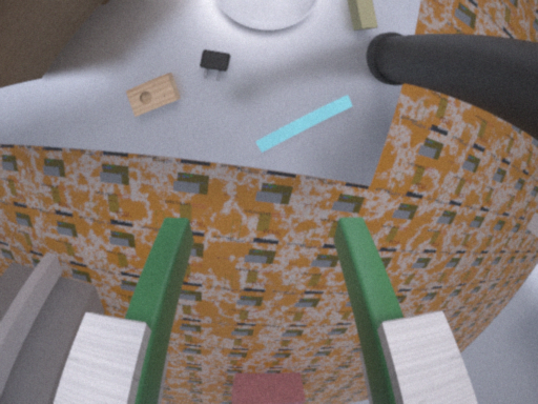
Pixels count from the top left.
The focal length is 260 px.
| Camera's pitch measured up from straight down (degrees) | 30° |
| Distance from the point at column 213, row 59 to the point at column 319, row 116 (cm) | 18.3 cm |
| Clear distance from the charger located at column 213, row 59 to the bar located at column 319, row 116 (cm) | 11.2 cm |
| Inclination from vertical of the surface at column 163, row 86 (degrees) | 90° |
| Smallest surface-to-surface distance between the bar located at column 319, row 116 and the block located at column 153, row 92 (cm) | 13.7 cm |
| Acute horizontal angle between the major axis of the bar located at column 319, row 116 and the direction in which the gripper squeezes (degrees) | 29° |
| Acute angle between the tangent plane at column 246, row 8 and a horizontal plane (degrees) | 0° |
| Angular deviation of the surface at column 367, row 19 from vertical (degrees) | 89° |
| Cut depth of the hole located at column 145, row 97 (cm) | 1.0 cm |
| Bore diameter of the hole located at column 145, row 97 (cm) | 2.0 cm |
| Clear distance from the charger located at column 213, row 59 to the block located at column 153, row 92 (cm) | 4.5 cm |
